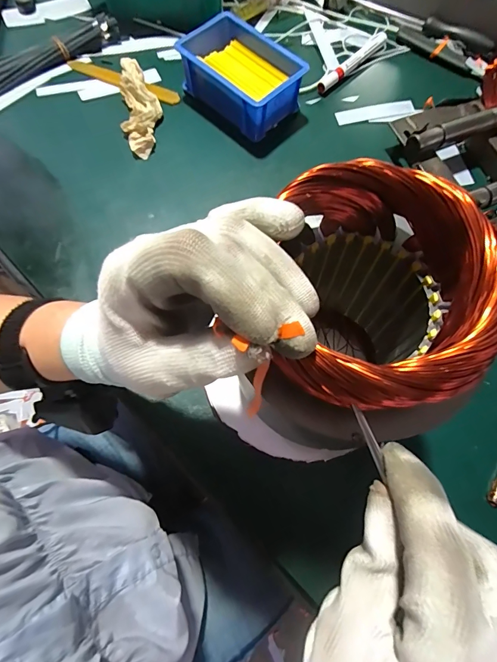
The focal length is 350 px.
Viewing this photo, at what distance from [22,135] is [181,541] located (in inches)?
21.43

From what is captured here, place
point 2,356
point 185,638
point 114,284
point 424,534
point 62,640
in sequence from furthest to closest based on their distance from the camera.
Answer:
point 185,638 → point 2,356 → point 62,640 → point 114,284 → point 424,534

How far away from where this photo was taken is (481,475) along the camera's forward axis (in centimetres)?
31.9

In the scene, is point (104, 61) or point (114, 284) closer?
point (114, 284)

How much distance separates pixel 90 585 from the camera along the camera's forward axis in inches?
9.70

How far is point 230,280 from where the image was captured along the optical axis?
126 mm

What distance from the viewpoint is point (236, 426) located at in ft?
1.043

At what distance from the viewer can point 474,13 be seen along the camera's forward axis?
50.4 cm

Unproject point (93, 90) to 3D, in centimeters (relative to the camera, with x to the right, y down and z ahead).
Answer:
(-21.1, -32.6, 48.8)

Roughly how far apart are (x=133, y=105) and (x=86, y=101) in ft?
0.238

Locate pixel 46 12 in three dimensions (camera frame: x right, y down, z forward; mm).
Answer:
(-295, -464, 530)

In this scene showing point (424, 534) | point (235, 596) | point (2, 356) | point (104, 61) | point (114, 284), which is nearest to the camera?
point (424, 534)

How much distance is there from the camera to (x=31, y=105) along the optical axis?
474 millimetres

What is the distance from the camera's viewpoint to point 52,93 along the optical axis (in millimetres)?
483

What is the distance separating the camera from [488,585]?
11.8cm

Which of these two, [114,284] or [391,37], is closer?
[114,284]

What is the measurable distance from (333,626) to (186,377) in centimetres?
11.5

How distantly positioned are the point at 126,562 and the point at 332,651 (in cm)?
21.2

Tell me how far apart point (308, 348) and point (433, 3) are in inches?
25.63

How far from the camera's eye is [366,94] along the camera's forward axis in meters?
0.501

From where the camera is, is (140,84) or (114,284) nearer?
(114,284)

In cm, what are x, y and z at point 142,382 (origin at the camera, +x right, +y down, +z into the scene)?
(-5.0, 2.5, 16.5)

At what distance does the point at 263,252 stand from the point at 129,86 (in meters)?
0.456
